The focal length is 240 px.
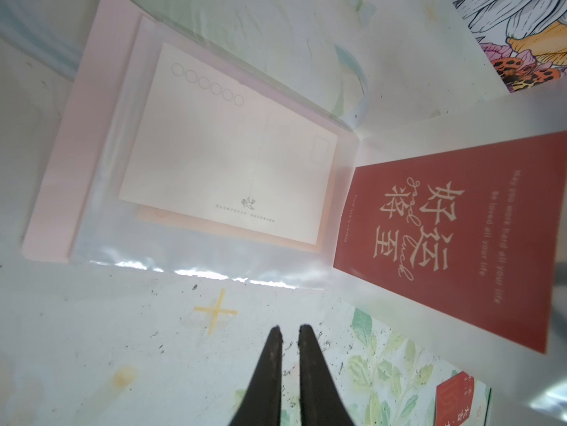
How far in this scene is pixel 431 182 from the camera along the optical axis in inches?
5.91

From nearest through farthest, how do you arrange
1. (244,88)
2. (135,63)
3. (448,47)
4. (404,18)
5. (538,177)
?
(538,177) → (135,63) → (244,88) → (404,18) → (448,47)

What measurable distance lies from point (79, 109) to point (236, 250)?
0.118 meters

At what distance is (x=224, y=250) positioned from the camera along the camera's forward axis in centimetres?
17.4

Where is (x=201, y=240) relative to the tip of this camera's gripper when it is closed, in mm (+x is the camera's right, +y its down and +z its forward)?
(-60, -31, 70)

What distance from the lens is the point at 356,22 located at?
24.0 cm

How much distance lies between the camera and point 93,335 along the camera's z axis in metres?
0.146

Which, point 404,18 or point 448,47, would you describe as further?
point 448,47

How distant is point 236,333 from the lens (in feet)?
0.629

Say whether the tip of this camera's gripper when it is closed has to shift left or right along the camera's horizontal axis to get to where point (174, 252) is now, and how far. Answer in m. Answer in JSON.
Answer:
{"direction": "left", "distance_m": 0.076}

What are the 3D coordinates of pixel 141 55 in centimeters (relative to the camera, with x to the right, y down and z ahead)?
(-8.5, -8.9, 14.5)

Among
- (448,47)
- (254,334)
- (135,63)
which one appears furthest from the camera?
(448,47)

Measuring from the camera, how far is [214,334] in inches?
7.21

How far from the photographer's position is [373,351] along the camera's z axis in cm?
28.4

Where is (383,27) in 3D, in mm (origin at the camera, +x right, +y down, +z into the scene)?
(115, -199, 262)

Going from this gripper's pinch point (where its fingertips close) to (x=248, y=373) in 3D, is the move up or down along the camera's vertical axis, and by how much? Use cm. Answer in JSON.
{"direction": "down", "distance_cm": 7.5}

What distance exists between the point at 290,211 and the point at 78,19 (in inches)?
6.45

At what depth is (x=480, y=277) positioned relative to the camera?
117 millimetres

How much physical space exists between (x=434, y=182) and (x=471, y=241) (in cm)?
4.2

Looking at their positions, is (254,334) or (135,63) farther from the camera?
(254,334)

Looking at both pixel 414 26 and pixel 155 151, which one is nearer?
pixel 155 151

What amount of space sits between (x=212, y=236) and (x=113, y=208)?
5.8 centimetres

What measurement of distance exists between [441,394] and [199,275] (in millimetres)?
440

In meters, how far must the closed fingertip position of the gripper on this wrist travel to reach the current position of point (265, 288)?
0.108

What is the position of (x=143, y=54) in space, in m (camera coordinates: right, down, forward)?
(-0.084, -0.090, 0.146)

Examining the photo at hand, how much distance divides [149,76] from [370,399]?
0.368 m

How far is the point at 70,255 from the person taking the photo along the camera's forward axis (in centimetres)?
13.7
